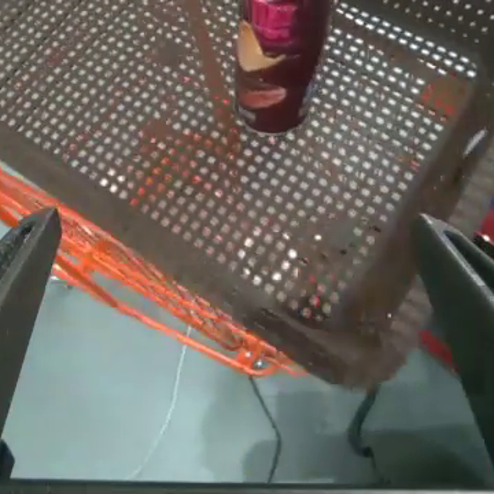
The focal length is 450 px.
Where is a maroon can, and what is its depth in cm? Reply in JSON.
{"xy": [283, 25], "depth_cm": 25.9}
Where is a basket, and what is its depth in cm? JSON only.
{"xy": [249, 221], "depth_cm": 35.8}
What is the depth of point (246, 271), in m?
0.35
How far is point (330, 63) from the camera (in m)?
0.40
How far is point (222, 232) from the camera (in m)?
0.36
